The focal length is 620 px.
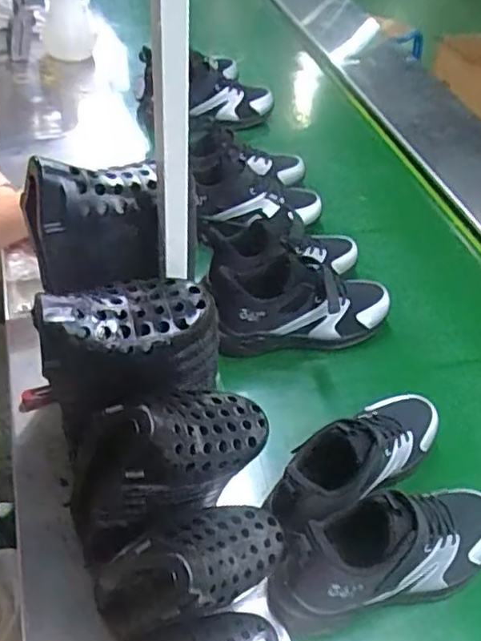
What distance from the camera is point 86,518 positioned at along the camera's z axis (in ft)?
1.752

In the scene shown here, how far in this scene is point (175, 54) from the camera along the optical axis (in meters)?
0.451

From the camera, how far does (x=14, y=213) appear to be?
2.675ft

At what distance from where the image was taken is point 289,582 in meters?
0.549

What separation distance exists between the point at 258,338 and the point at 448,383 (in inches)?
10.62

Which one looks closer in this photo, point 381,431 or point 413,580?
point 413,580

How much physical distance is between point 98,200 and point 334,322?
407mm

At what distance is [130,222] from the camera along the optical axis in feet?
1.879

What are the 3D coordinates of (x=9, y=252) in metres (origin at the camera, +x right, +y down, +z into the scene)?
(-0.323, -0.093, 0.899)

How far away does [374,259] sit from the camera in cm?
103.2

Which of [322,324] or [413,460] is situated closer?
[413,460]

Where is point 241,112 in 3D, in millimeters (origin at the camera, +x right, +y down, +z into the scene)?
(4, -424, 1321)

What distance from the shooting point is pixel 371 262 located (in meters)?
1.021

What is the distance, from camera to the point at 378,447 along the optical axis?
63.5 centimetres

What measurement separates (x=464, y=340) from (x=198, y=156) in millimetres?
517

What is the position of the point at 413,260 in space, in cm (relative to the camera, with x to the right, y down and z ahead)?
(30.2, -10.4, 107.7)

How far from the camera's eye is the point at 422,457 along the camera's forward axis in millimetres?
722

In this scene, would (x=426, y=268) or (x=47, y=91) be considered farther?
(x=47, y=91)

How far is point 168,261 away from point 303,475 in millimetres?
247

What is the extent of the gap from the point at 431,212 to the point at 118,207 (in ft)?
2.474

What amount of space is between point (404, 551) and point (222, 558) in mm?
188

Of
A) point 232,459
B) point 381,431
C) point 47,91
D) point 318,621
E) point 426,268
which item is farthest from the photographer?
point 47,91

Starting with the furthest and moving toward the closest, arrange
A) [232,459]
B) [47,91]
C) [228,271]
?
[47,91] → [228,271] → [232,459]
